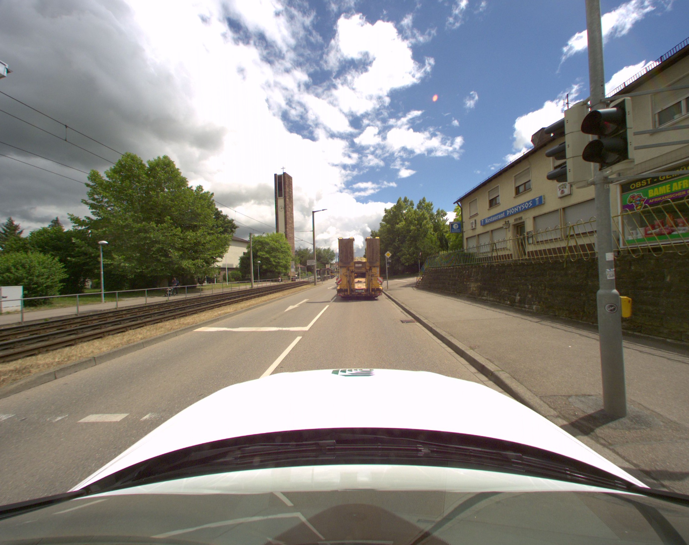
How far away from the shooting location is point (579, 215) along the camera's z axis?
12.3 m

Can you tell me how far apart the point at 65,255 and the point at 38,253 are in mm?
7587

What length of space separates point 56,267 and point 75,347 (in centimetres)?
1376

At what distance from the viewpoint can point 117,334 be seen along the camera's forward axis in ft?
24.8

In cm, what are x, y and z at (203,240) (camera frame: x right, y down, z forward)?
(-1459, -302, 2585)

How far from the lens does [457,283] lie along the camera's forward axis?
44.1 feet

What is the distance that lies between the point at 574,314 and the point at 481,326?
7.62 ft

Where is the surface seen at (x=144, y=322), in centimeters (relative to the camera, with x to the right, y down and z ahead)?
(-720, 179, 906)

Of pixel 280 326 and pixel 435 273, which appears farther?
pixel 435 273

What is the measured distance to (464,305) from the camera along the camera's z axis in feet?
31.1

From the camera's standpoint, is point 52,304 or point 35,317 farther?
point 52,304

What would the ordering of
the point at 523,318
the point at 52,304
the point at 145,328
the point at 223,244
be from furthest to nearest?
the point at 223,244
the point at 52,304
the point at 145,328
the point at 523,318

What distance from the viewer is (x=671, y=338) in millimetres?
4408

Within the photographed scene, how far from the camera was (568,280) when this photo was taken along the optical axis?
663 centimetres

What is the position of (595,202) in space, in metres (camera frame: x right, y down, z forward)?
(2.49, -0.69, 2.61)

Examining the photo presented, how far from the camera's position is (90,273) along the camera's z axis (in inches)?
896

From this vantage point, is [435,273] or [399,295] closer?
[399,295]

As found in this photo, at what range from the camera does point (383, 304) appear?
12598 mm

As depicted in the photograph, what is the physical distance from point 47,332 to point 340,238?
38.0 feet

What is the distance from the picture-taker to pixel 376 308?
36.6 ft

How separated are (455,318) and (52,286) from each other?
21.6m

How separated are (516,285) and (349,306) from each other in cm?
656

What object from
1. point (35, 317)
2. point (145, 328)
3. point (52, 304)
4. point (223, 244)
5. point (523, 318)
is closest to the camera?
point (523, 318)
